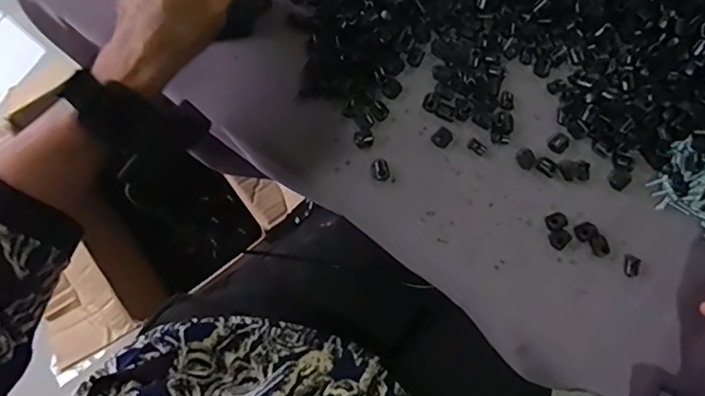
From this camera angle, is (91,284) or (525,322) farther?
(91,284)

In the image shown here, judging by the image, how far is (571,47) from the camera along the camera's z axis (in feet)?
1.393

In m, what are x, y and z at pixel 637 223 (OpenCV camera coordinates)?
(0.222, 0.020, 0.403)

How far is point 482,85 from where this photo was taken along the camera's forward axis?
42.0 centimetres

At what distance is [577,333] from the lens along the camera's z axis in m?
0.393

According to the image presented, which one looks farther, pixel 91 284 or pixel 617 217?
pixel 91 284

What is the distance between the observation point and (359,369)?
1.394 feet

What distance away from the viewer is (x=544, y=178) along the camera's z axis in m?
0.409

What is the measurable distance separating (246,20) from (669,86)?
34.8 centimetres

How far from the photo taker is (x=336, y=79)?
42.2cm

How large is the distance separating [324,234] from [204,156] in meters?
0.163

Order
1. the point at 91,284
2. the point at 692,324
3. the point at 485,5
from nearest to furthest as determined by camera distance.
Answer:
1. the point at 692,324
2. the point at 485,5
3. the point at 91,284

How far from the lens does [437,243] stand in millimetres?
402

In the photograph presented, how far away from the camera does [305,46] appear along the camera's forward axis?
0.433 metres

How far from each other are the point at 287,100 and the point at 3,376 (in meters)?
0.263

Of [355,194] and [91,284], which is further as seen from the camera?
[91,284]

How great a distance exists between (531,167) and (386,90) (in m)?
0.131

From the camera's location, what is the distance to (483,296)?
400 millimetres

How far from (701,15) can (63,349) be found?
773 millimetres

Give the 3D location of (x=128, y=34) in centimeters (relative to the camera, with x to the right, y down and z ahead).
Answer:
(-14.6, -10.7, 35.0)

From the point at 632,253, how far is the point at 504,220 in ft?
0.330

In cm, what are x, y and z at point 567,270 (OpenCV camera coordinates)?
(16.3, 5.5, 39.7)

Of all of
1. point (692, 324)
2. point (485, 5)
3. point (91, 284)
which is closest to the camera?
point (692, 324)
